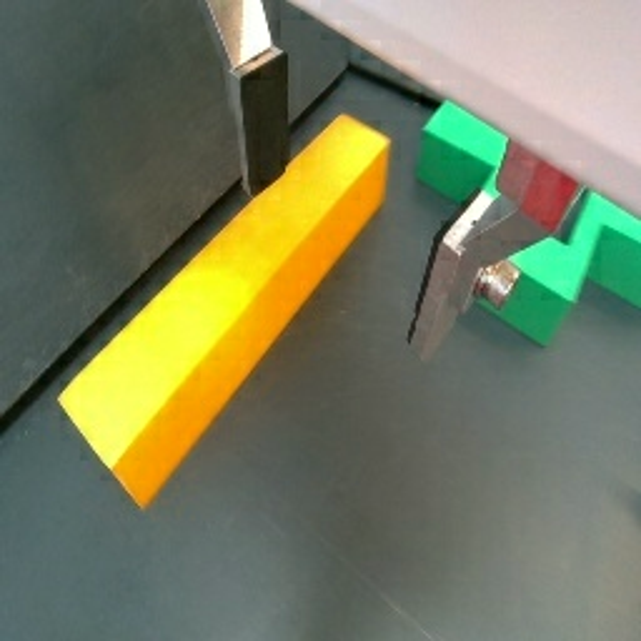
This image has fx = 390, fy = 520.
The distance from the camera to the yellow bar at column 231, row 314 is eighteen centimetres.
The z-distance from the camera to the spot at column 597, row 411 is nineteen centimetres.
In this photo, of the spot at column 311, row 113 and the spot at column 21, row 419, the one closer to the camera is the spot at column 21, row 419.
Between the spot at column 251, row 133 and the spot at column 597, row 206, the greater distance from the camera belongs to the spot at column 597, row 206.
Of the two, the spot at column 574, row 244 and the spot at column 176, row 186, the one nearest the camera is the spot at column 574, row 244.
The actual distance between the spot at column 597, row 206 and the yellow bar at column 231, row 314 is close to twenty-one centimetres.
